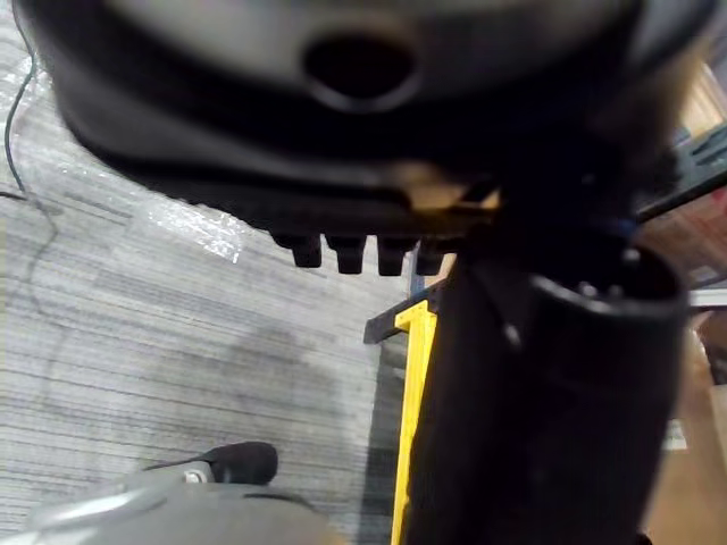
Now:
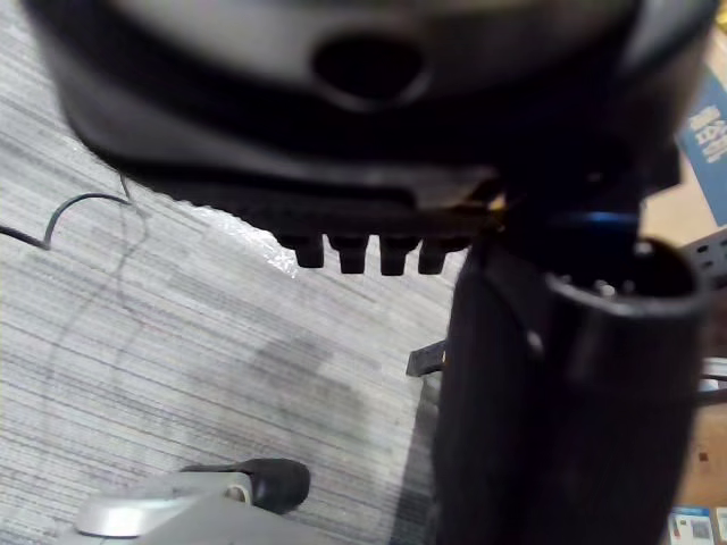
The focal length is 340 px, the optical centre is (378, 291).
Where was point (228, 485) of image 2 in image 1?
[185, 472]
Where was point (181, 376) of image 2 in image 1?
[124, 378]
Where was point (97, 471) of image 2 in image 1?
[49, 486]
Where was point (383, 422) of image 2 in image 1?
[345, 391]
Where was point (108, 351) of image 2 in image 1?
[38, 363]
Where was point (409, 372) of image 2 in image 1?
[366, 341]
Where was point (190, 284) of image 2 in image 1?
[118, 281]
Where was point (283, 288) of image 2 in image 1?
[225, 274]
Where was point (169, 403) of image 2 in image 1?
[117, 407]
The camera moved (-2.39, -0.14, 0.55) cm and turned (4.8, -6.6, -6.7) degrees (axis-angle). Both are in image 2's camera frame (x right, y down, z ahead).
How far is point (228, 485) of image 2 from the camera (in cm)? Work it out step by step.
Match in image 1: (185, 472)
Lens distortion: small
Corrected for the turn = (185, 472) rotated by (-4.8, 6.6, 6.7) degrees = (206, 476)
Parallax in x = 206 - 228 = -22 px
Pixels from centre = 206 - 378 = -172 px
Depth = (focal length × move right - pixels from centre × move ahead) / parallax = (340 × (-2.39) - (-172) × 0.55) / (-22) = (-812.6 - (-94.6)) / (-22) = -718 / (-22) = 32.6 cm
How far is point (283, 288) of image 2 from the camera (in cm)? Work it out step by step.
Match in image 1: (225, 274)
Lens distortion: small
Corrected for the turn = (225, 274) rotated by (-4.8, 6.6, 6.7) degrees = (271, 288)
Parallax in x = 271 - 283 = -12 px
Pixels from centre = 271 - 378 = -107 px
Depth = (focal length × move right - pixels from centre × move ahead) / parallax = (340 × (-2.39) - (-107) × 0.55) / (-12) = (-812.6 - (-58.85)) / (-12) = -753.75 / (-12) = 62.8 cm
